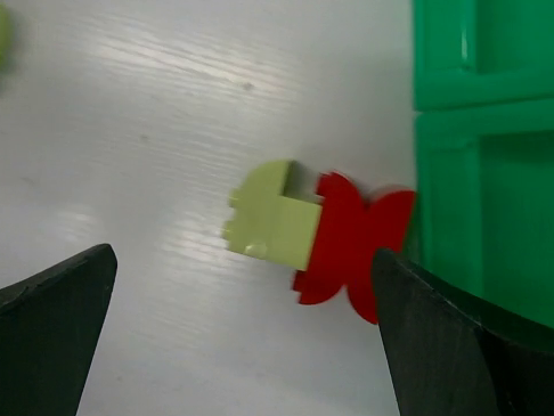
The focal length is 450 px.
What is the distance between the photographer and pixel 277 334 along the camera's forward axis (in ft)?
0.80

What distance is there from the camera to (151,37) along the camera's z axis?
230 mm

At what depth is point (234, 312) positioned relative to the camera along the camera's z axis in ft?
0.80

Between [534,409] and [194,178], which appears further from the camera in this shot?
[194,178]

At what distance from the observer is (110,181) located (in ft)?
0.80

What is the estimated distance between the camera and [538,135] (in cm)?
20.9

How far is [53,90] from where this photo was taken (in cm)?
24.0

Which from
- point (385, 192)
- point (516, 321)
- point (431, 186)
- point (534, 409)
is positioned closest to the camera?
point (534, 409)

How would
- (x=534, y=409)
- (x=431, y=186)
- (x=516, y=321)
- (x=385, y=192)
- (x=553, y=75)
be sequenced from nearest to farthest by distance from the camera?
(x=534, y=409), (x=516, y=321), (x=553, y=75), (x=431, y=186), (x=385, y=192)

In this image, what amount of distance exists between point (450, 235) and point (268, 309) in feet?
0.34

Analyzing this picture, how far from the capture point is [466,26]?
0.563ft

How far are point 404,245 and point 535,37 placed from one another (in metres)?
0.11

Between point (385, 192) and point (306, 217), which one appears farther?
point (385, 192)

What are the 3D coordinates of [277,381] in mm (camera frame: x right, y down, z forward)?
(0, 95, 246)

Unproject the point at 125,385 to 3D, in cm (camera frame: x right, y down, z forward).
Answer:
(-8.9, 10.4, 25.9)

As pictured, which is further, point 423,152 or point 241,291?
point 241,291

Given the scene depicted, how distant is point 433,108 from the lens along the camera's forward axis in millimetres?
186

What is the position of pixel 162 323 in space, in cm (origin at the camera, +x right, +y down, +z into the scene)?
(-6.5, 6.5, 25.0)

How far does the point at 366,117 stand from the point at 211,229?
99 millimetres

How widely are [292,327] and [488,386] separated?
0.17 metres

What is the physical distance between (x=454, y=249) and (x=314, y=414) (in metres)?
0.12

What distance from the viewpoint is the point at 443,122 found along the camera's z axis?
0.18 metres

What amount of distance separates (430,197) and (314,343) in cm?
10.1
